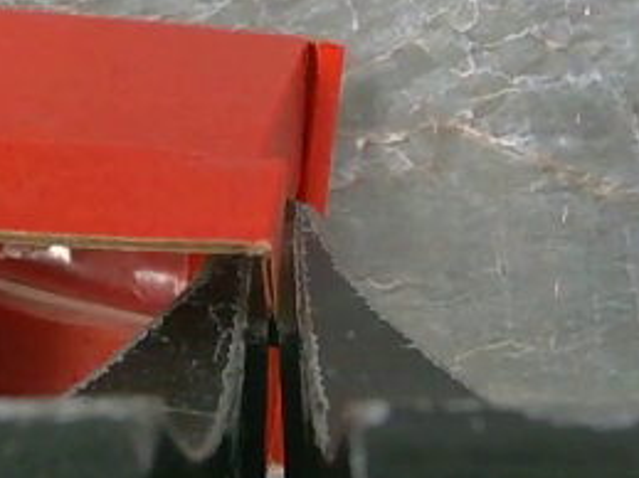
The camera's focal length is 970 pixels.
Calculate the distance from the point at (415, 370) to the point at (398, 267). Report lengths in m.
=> About 0.114 m.
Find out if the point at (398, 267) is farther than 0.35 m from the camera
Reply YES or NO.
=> NO
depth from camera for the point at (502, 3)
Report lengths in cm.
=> It's 21.6 cm away.
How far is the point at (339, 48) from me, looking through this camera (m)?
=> Estimated at 0.193 m.
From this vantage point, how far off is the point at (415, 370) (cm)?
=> 8.9 cm or so.
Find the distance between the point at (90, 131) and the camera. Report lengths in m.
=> 0.126 m.
